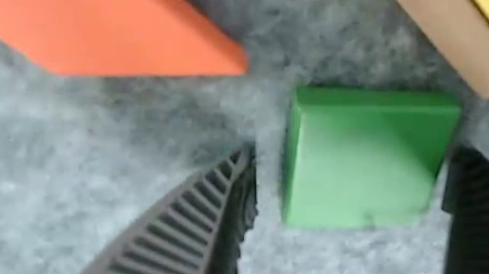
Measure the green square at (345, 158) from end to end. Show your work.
Physical size ≈ 3.5 cm
Endpoints: (285, 156), (440, 163)
Size in pixels = √((440 − 285)² + (163 − 156)²) = 155 px
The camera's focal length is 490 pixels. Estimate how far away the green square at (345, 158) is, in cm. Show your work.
Depth = focal length × physical size / size in pixels = 490 × 3.5 / 155 = 11.1 cm
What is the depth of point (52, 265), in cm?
12.4
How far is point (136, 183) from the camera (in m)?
0.114
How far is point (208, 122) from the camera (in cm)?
10.9
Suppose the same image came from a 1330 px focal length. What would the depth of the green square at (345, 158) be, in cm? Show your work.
Depth = focal length × physical size / size in pixels = 1330 × 3.5 / 155 = 30.0 cm
